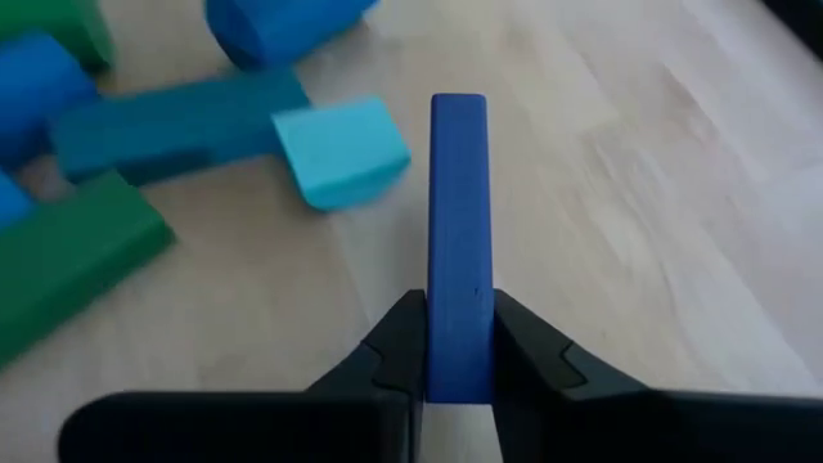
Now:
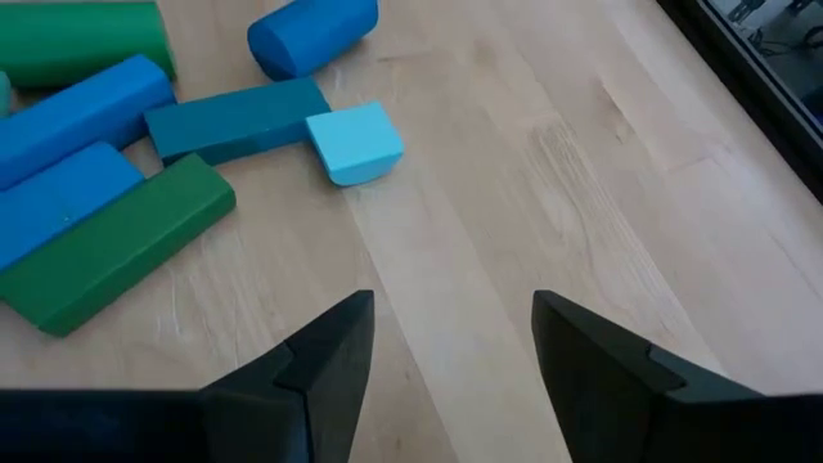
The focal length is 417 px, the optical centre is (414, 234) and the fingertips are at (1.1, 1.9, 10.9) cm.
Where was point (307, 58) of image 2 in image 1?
[283, 42]
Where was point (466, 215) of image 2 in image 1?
[497, 245]
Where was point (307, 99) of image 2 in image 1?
[281, 94]
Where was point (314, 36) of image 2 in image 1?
[291, 14]
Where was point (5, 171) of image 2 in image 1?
out of view
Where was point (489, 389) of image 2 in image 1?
out of view
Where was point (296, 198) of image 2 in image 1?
[262, 226]
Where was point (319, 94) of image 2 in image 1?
[298, 87]
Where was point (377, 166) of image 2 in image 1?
[370, 181]
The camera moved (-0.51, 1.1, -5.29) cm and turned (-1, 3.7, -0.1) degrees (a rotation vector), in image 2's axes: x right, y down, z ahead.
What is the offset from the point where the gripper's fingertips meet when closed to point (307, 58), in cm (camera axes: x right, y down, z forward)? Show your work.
In image 1: (283, 42)
Lens distortion: small
Without the rotation = (283, 42) rotated by (1, -3.7, 0.1) degrees = (252, 28)
Shift in x = 252 - 307 = -55 px
Pixels from centre = 252 - 414 = -162 px
Depth = (focal length × move right - pixels from centre × move ahead) / shift = (417 × (-0.51) - (-162) × (-5.29)) / (-55) = (-212.67 - 856.98) / (-55) = -1069.65 / (-55) = 19.4 cm
Right of the camera = (x - centre x) × depth / focal length = (307 - 414) × 19.4 / 417 = -5.0 cm
Down from the camera = (y - centre y) × depth / focal length = (58 - 234) × 19.4 / 417 = -8.2 cm
Offset = (right, down, depth) - fingertips = (-5.0, -8.2, 19.4) - (1.1, 1.9, 10.9) = (-6.1, -10.1, 8.5) cm
Between the fingers? no
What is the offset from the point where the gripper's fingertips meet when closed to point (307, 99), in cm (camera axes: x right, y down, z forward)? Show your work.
In image 1: (281, 94)
Lens distortion: small
Without the rotation = (281, 94) rotated by (1, -3.7, 0.1) degrees = (250, 82)
Shift in x = 250 - 307 = -57 px
Pixels from centre = 250 - 414 = -164 px
Depth = (focal length × move right - pixels from centre × move ahead) / shift = (417 × (-0.51) - (-164) × (-5.29)) / (-57) = (-212.67 - 867.56) / (-57) = -1080.23 / (-57) = 19.0 cm
Right of the camera = (x - centre x) × depth / focal length = (307 - 414) × 19.0 / 417 = -4.9 cm
Down from the camera = (y - centre y) × depth / focal length = (99 - 234) × 19.0 / 417 = -6.2 cm
Offset = (right, down, depth) - fingertips = (-4.9, -6.2, 19.0) - (1.1, 1.9, 10.9) = (-6.0, -8.1, 8.1) cm
Between the fingers? no
